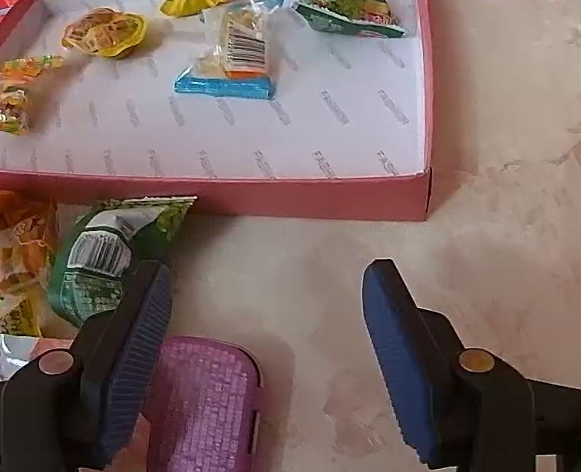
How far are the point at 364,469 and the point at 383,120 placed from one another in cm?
14.1

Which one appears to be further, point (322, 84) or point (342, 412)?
point (322, 84)

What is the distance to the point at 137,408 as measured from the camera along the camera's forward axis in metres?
0.085

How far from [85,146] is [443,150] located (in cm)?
17.5

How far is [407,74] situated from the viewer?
208 mm

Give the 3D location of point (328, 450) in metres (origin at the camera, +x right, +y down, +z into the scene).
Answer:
(0.013, 0.071, 0.143)

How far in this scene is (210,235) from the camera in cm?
18.9

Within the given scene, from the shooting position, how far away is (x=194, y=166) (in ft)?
0.677

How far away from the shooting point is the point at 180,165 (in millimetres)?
209

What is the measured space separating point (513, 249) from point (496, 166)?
1.47 inches

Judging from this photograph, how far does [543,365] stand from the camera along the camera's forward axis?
141 millimetres

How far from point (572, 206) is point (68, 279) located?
0.189 meters

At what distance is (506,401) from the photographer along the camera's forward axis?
0.233ft

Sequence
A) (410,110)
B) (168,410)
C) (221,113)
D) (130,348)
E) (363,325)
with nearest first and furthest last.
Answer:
1. (130,348)
2. (168,410)
3. (363,325)
4. (410,110)
5. (221,113)

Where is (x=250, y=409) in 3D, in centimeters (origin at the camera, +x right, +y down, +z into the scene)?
(-1.2, 5.5, 14.2)

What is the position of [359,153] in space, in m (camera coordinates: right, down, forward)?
(0.029, -0.034, 0.193)

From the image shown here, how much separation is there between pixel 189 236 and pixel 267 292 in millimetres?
42

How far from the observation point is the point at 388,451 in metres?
0.140

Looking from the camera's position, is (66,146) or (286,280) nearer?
(286,280)

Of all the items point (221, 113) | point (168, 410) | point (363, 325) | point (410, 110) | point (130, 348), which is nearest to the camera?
point (130, 348)

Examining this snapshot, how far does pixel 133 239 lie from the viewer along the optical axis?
0.158m

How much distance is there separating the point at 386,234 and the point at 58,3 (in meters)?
0.296

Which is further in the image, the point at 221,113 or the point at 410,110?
the point at 221,113
